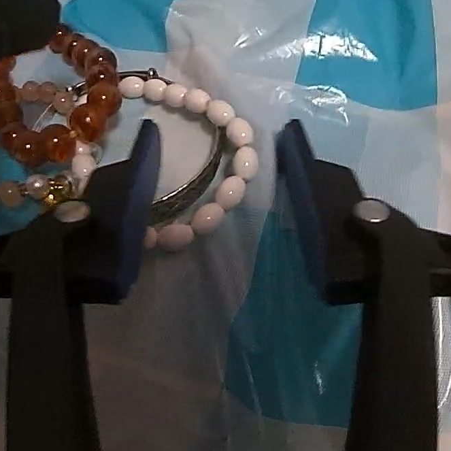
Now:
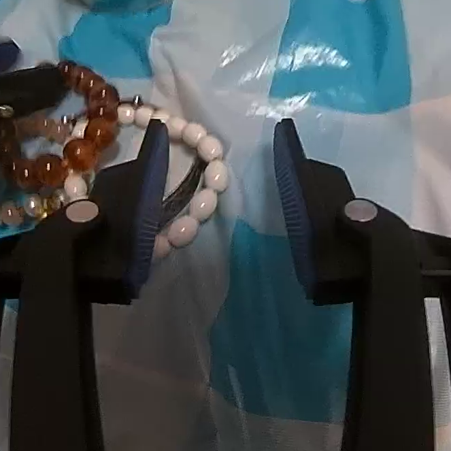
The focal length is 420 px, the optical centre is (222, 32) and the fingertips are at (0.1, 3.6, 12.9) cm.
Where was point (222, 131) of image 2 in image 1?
[247, 115]
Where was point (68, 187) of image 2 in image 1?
[76, 166]
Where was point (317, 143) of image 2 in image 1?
[341, 137]
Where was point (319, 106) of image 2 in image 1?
[343, 98]
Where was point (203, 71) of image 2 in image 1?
[224, 49]
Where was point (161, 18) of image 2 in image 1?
out of view
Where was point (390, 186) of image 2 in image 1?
[414, 185]
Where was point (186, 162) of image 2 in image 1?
[208, 144]
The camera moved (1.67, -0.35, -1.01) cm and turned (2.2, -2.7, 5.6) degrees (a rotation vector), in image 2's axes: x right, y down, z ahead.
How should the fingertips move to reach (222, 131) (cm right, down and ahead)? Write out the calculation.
In image 1: (247, 115)
Lens distortion: small
Corrected for the turn = (247, 115) rotated by (-2.2, 2.7, -5.6) degrees = (276, 128)
Shift in x = 276 − 222 = 54 px
Pixels from centre = 276 − 222 = 54 px
Depth = (focal length × move right − pixels from centre × move ahead) ÷ shift = (420 × 1.67 − 54 × (-1.01)) ÷ 54 = (701.4 − (-54.54)) ÷ 54 = 755.94 ÷ 54 = 14.0 cm
Right of the camera = (x − centre x) × depth ÷ focal length = (222 − 222) × 14.0 ÷ 420 = 0.0 cm
Down from the camera = (y − centre y) × depth ÷ focal length = (131 − 32) × 14.0 ÷ 420 = 3.3 cm
From the fingertips = (right, down, depth) − fingertips = (0.0, 3.3, 14.0) − (0.1, 3.6, 12.9) = (-0.1, -0.3, 1.1) cm
Would closing now pinch that exact spot? maybe
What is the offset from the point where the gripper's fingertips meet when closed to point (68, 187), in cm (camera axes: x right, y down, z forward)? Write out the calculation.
In image 1: (76, 166)
Lens distortion: too large to triangulate
Estimated depth ≈ 12.6 cm
Right of the camera ≈ -5.1 cm
Down from the camera ≈ 5.2 cm
From the fingertips = (right, down, depth) − fingertips = (-5.1, 5.2, 12.6) − (0.1, 3.6, 12.9) = (-5.2, 1.6, -0.3) cm
Would closing now pinch that exact spot? no
